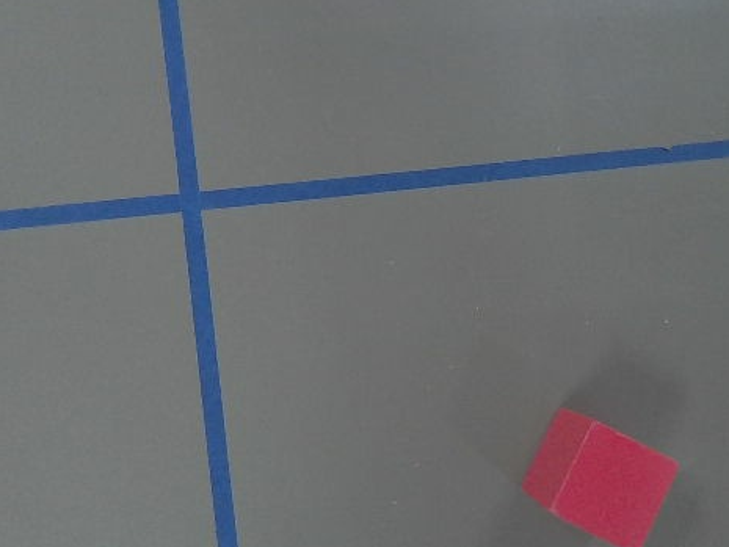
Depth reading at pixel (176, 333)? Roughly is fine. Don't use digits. Thirty-nine centimetres
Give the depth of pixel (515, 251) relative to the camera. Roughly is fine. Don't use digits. Forty centimetres
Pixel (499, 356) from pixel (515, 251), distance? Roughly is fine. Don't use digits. Six centimetres
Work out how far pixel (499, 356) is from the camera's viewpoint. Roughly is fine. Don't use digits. Forty centimetres
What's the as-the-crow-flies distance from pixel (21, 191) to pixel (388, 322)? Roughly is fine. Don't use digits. Twenty centimetres
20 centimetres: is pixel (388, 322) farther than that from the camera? Yes
